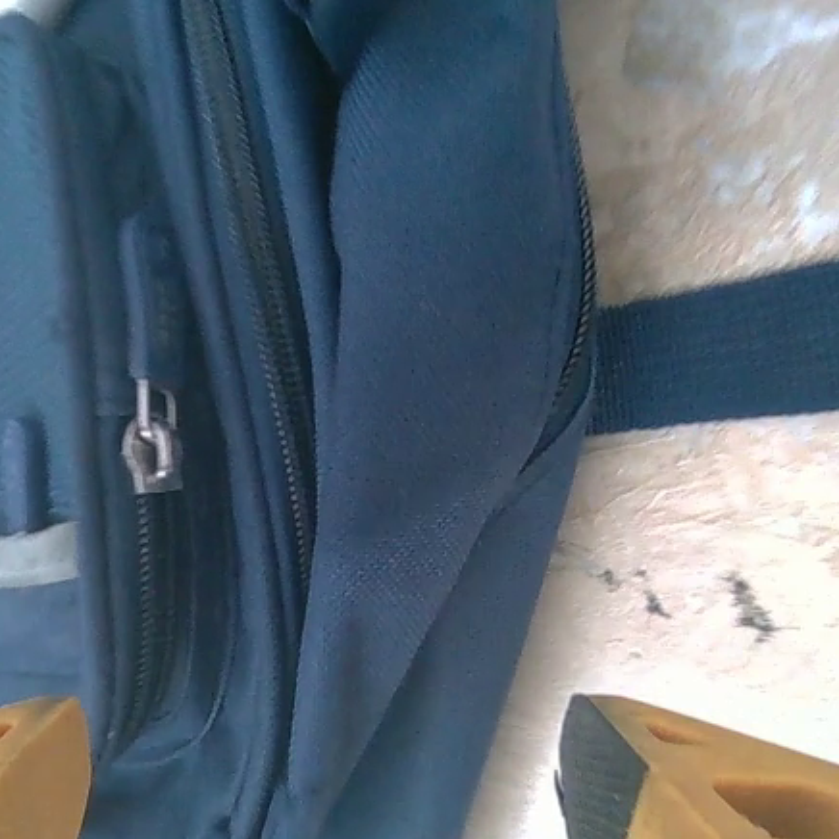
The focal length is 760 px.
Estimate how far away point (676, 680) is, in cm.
14.3
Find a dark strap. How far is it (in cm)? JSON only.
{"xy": [838, 335], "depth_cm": 11.9}
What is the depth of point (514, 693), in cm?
16.7
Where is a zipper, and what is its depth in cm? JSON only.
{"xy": [208, 37], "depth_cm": 12.0}
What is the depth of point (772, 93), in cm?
12.0
